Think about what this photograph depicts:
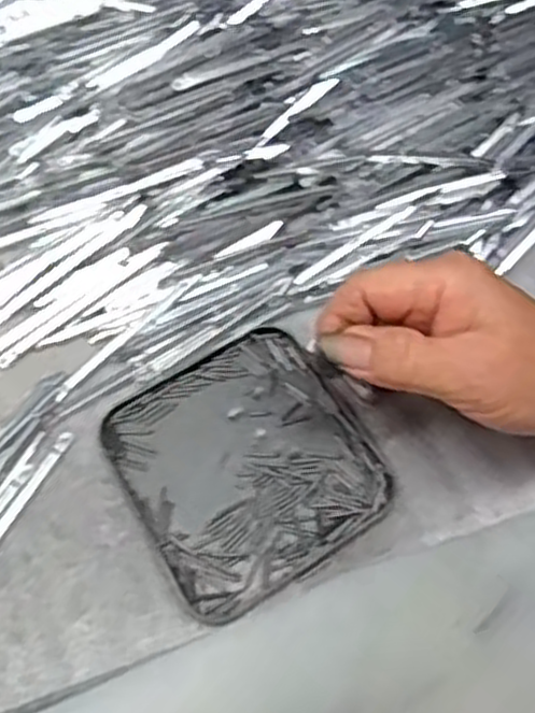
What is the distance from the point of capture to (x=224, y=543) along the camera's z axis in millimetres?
365

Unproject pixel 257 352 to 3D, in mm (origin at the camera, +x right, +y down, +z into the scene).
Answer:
(-5, -4, 400)

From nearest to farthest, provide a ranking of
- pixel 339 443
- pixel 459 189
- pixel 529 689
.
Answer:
pixel 529 689 < pixel 339 443 < pixel 459 189

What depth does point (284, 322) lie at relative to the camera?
406 millimetres

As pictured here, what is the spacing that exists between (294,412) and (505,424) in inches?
4.27

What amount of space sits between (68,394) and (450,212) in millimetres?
209

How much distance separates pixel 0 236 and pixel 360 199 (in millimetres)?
183

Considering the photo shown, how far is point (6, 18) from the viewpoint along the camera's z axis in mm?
454

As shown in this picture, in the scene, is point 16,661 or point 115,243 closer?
point 16,661

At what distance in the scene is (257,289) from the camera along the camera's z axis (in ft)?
1.33

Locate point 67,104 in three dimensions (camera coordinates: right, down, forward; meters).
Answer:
(-0.104, -0.130, 0.415)

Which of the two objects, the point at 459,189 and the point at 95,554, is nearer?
the point at 95,554

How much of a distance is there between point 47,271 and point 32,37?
0.14 m

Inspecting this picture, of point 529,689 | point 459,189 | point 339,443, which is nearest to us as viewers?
point 529,689

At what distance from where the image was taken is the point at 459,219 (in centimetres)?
41.1

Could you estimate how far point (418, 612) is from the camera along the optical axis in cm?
34.8

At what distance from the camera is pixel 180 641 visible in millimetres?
347

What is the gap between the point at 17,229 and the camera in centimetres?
41.4

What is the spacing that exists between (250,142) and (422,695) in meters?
0.26

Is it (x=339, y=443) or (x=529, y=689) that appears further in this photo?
(x=339, y=443)

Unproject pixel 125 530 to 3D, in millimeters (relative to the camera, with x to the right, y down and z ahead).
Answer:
(-60, 71, 367)

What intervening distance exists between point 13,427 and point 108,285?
0.08 meters

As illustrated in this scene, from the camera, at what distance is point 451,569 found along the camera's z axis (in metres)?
0.35
